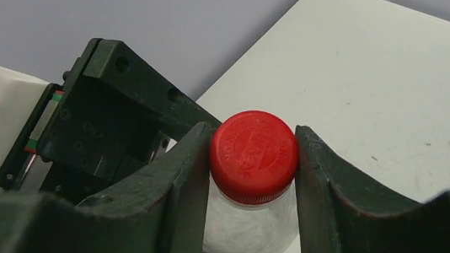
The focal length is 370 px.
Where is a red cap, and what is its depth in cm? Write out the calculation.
Pixel: (253, 148)
Edge pixels: (254, 110), (254, 204)
Size in pixels = 204 - 110 = 94 px
Real size ~ 3.1 cm
Distance = focal length * real size / size in pixels = 370 * 3.1 / 94 = 12.2 cm
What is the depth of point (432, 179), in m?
0.584
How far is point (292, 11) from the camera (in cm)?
92.1
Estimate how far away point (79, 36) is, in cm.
59.0
